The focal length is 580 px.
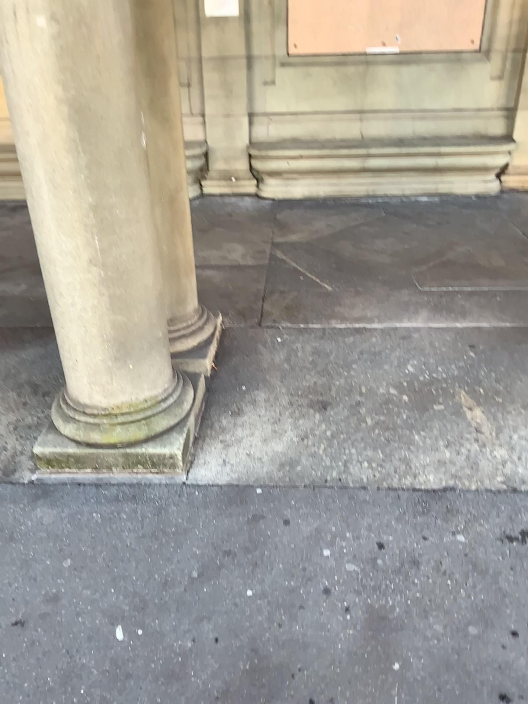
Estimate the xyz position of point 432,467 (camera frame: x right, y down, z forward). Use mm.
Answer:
(647, 472, 2229)

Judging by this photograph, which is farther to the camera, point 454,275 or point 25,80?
point 454,275

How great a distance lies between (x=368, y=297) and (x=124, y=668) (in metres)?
2.56

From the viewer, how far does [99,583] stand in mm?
1824

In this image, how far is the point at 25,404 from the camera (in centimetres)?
267

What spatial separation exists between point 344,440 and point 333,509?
40 centimetres

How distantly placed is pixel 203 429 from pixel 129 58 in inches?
56.1

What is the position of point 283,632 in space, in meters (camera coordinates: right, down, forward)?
(0.06, 0.82, 1.65)

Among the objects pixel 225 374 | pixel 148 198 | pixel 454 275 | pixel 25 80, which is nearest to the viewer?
pixel 25 80

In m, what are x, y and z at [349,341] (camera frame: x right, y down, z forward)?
(0.46, -0.02, 3.12)

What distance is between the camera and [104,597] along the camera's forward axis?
1.78m

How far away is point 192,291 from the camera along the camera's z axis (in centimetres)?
286

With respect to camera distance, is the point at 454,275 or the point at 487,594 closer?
the point at 487,594

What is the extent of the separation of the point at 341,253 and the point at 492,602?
305 cm

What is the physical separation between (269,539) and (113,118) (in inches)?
56.4

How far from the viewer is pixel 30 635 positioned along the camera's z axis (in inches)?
66.1

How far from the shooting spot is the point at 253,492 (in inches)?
84.1

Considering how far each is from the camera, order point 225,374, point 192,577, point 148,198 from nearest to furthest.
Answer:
point 192,577 → point 148,198 → point 225,374

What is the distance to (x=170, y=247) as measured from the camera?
94.1 inches

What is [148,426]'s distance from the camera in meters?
2.23

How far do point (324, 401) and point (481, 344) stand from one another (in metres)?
1.03

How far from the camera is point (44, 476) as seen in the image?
7.45 ft

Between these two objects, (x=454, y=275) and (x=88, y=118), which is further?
(x=454, y=275)
